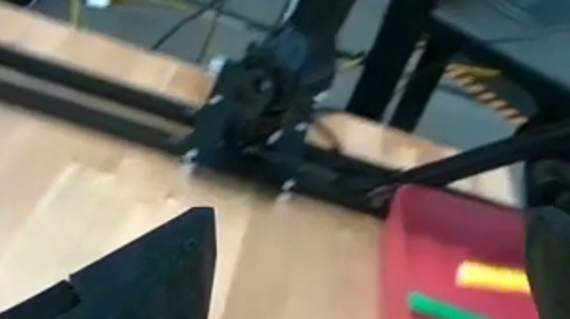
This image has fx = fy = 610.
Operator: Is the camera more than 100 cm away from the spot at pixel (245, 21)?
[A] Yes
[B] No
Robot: [A] Yes
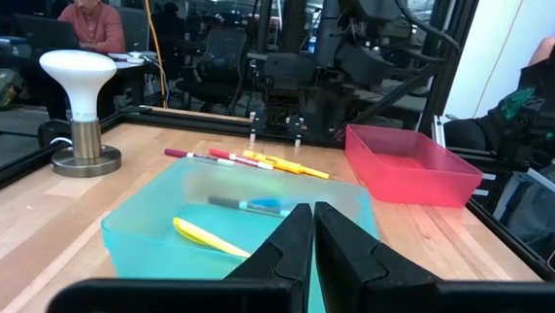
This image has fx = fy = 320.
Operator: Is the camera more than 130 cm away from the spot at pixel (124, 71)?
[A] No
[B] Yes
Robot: [B] Yes
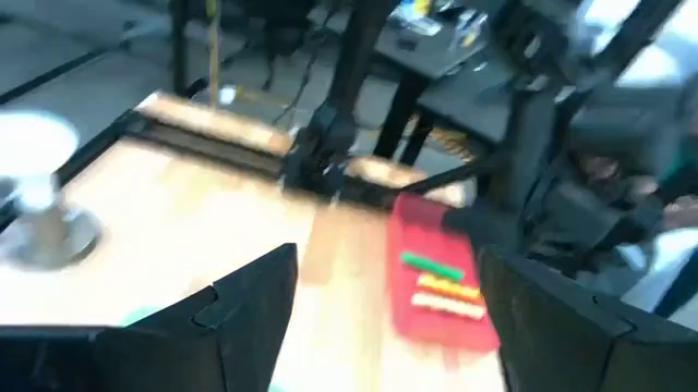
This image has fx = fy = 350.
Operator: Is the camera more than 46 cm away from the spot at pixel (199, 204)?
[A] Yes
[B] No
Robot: [A] Yes
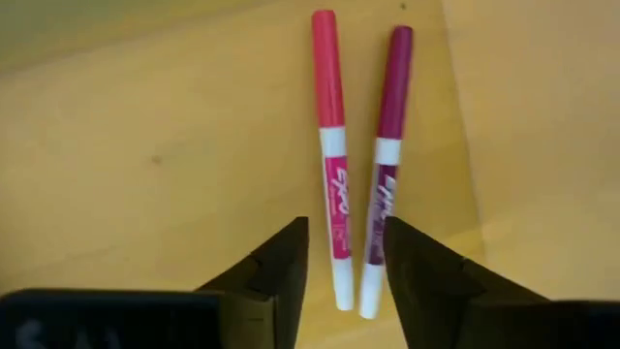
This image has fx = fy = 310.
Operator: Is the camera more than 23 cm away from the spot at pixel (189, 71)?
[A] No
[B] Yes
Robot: [A] No
